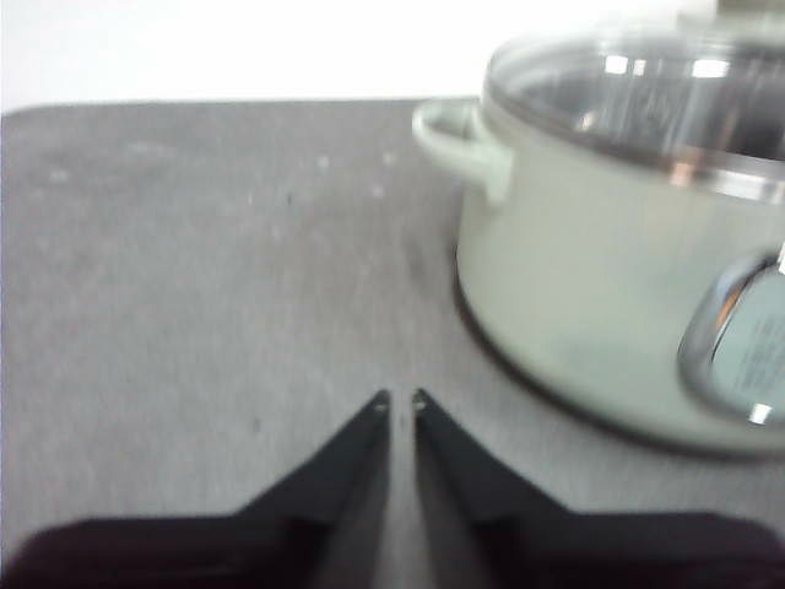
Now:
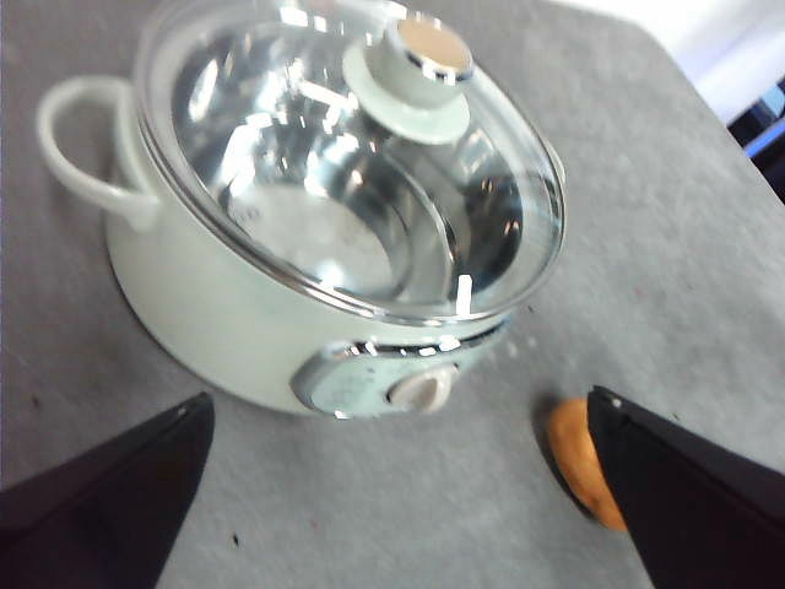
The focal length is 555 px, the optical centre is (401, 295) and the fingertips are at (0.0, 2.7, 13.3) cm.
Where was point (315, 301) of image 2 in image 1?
[704, 193]
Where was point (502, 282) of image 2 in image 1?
out of view
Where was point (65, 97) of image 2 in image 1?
[431, 112]
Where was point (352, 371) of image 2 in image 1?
[771, 302]
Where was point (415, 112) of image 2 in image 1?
[779, 18]
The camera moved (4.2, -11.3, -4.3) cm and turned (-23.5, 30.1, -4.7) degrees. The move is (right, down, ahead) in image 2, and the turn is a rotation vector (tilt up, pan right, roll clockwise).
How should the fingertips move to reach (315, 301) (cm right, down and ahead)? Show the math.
In image 1: (704, 193)
Lens distortion: small
Corrected for the turn = (704, 193) rotated by (23.5, -30.1, 4.7) degrees = (420, -31)
Shift in y = -31 − 301 = -332 px
Pixels from centre = -31 − 295 = -326 px
Depth = (focal length × move down − pixels from centre × move ahead) ÷ shift = (555 × (-11.3) − (-326) × (-4.3)) ÷ (-332) = (-6271.5 − 1401.8) ÷ (-332) = -7673.3 ÷ (-332) = 23.1 cm
Right of the camera = (x − centre x) × depth ÷ focal length = (315 − 401) × 23.1 ÷ 555 = -3.6 cm
Down from the camera = (y − centre y) × depth ÷ focal length = (301 − 295) × 23.1 ÷ 555 = 0.2 cm
Offset = (right, down, depth) − fingertips = (-3.6, 0.2, 23.1) − (0.0, 2.7, 13.3) = (-3.6, -2.5, 9.8) cm
Is that point where the fingertips would close? no
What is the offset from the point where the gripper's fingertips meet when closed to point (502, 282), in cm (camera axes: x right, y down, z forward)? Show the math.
In image 1: out of view, so can't triangulate
Estimated depth ≈ 28.2 cm
Right of the camera = (x − centre x) × depth ÷ focal length = (502 − 401) × 28.2 ÷ 555 = 5.1 cm
Down from the camera = (y − centre y) × depth ÷ focal length = (282 − 295) × 28.2 ÷ 555 = -0.7 cm
Offset = (right, down, depth) − fingertips = (5.1, -0.7, 28.2) − (0.0, 2.7, 13.3) = (5.1, -3.4, 14.9) cm
Is that point where the fingertips would close? no
